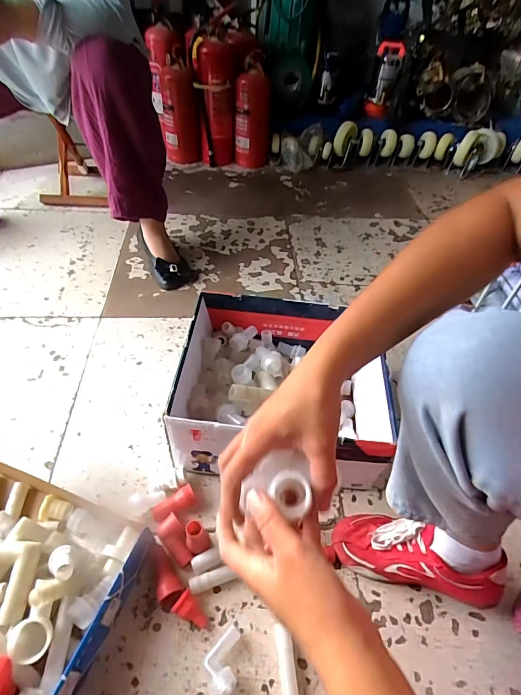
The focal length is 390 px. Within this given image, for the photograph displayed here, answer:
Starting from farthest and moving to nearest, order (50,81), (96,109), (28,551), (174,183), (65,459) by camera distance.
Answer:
(174,183) → (50,81) → (96,109) → (65,459) → (28,551)

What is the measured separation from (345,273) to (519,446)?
903mm

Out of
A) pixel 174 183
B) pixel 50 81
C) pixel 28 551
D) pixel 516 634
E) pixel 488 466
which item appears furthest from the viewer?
pixel 174 183

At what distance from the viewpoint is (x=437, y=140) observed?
153.0 cm

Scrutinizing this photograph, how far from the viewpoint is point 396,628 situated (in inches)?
22.26

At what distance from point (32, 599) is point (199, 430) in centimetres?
28.3

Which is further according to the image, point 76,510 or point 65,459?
point 65,459

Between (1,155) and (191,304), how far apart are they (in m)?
1.03

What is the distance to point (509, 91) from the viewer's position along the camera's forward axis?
1567 mm

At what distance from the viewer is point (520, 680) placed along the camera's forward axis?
21.15 inches

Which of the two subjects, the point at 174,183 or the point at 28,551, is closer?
the point at 28,551

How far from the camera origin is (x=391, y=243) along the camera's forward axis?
1230 mm

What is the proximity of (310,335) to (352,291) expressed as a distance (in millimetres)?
312

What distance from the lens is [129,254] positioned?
113.7 centimetres

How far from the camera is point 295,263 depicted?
114.5cm

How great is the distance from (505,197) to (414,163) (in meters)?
1.47

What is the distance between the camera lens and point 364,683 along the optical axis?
0.700 ft

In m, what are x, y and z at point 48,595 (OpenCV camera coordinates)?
(-0.261, 0.305, 0.481)

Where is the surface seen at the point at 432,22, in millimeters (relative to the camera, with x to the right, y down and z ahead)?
(616, -1168, 1404)

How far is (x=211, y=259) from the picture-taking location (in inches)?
44.88

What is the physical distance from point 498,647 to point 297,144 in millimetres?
1558

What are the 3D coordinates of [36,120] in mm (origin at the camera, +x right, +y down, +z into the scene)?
(-767, -776, 1336)

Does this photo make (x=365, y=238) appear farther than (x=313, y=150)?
No
